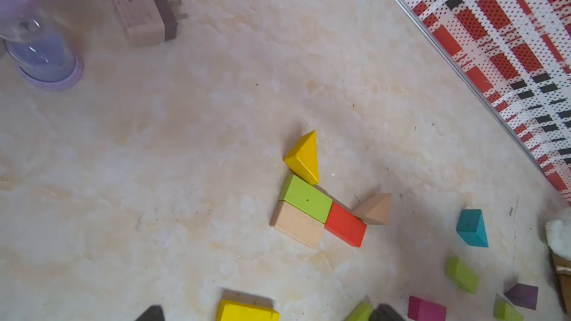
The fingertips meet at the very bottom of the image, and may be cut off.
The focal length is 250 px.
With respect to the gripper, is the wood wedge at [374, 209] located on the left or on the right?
Right!
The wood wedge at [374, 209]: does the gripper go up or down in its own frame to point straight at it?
For pointing at the wood wedge at [374, 209], the required vertical shift in the gripper frame is down.
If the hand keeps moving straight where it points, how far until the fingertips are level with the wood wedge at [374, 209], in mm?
199 mm ahead.
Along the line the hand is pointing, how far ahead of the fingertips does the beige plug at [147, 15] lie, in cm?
It's 20.0 cm.
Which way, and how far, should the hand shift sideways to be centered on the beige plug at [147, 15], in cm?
10.7 cm left, more or less.
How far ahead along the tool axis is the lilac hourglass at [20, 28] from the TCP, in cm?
About 11.0 cm.
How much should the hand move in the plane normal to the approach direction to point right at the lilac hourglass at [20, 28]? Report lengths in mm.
Move the gripper 147 mm left and 93 mm up.
